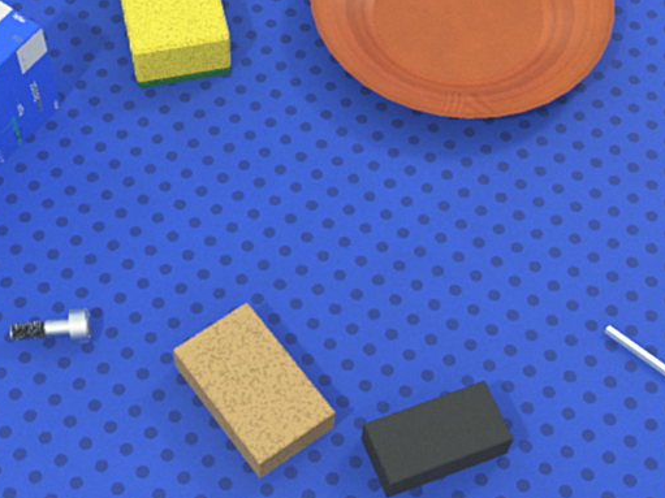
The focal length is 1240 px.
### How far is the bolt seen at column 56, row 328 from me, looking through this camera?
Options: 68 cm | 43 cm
68 cm

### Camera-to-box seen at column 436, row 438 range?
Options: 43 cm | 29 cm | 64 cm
64 cm

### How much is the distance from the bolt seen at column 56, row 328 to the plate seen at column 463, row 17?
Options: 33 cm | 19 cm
33 cm

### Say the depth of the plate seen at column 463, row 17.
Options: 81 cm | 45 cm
81 cm

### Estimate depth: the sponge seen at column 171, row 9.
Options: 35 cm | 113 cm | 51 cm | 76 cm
76 cm

